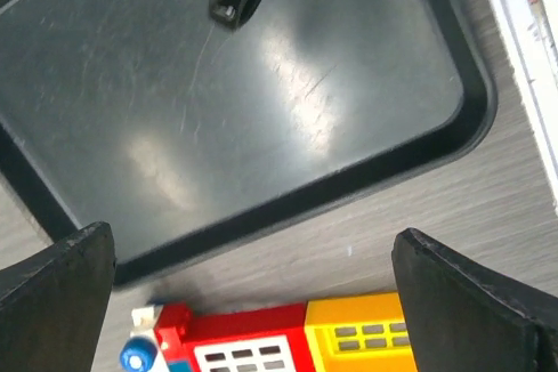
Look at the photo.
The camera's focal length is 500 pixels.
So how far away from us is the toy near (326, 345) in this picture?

0.381 metres

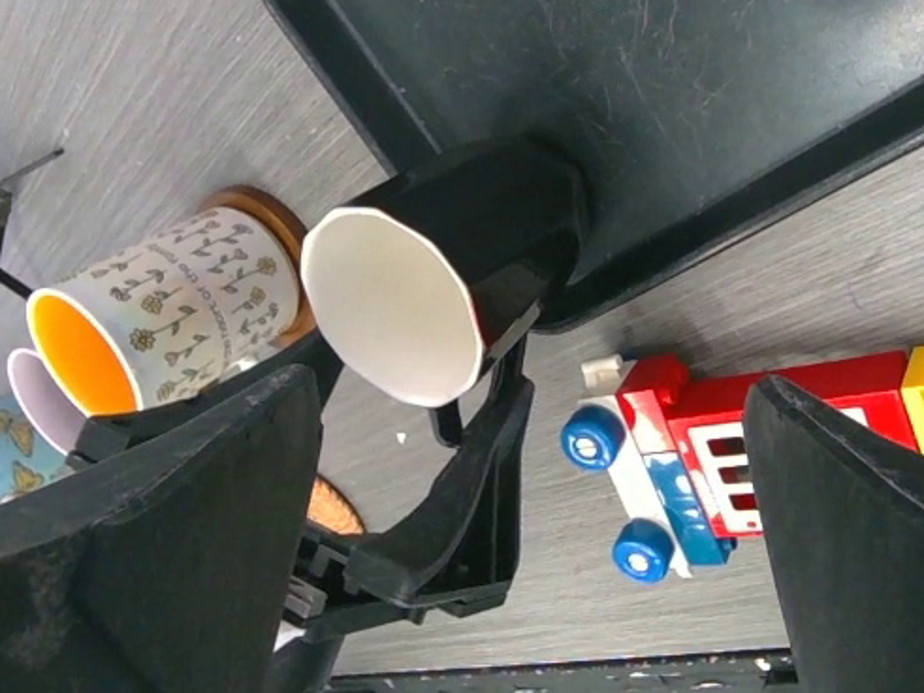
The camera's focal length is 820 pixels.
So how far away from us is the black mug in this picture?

0.281 metres

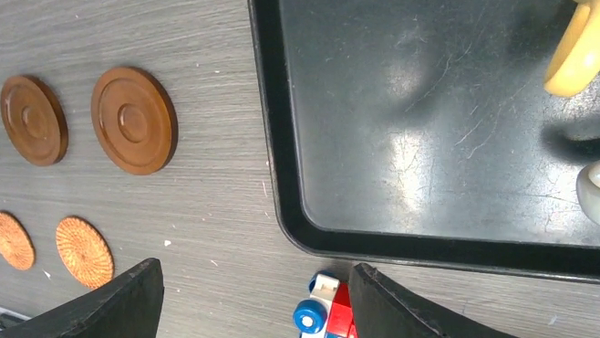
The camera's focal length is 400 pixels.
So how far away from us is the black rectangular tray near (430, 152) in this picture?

0.290 metres

